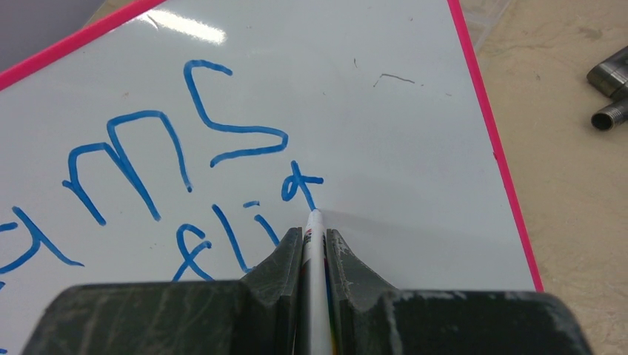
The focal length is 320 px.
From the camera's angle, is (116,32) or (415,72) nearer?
(116,32)

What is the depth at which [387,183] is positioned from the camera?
0.601 feet

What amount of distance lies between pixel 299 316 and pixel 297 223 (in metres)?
0.096

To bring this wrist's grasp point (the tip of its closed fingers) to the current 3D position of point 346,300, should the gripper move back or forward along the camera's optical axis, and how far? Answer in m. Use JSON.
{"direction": "back", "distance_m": 0.082}

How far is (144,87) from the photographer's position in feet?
0.487

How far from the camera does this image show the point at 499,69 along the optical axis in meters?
0.347

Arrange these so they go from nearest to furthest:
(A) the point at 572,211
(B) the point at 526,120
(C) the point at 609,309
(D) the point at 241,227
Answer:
1. (D) the point at 241,227
2. (C) the point at 609,309
3. (A) the point at 572,211
4. (B) the point at 526,120

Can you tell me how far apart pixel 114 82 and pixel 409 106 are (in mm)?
144

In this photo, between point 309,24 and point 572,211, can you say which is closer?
point 309,24

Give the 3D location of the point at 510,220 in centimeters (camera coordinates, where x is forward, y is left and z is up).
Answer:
(20.4, -12.2, -2.5)

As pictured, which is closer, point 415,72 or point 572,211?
point 415,72

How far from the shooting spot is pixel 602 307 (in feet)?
0.826

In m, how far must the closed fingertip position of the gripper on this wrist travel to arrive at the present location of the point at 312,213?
0.031

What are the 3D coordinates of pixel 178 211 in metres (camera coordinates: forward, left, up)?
(0.170, 0.075, -0.016)

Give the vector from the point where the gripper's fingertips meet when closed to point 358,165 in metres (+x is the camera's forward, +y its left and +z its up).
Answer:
(0.029, -0.023, 0.035)

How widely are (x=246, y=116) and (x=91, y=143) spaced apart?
75mm

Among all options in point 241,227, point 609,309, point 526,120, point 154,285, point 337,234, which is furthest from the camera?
point 526,120

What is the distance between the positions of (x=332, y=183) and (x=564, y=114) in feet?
0.918

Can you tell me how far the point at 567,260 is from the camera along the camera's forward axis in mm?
269

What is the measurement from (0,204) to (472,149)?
0.247 m

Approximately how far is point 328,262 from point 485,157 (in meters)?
0.129

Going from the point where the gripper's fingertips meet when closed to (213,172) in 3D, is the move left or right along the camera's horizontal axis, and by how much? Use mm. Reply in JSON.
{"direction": "left", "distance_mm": 53}

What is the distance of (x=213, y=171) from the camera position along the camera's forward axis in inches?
6.54

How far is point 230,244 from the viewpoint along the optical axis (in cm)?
18.1

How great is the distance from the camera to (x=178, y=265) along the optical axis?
7.10 inches

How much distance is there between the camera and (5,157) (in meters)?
0.149

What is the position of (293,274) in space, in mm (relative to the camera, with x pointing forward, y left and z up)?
(90, 7, -26)
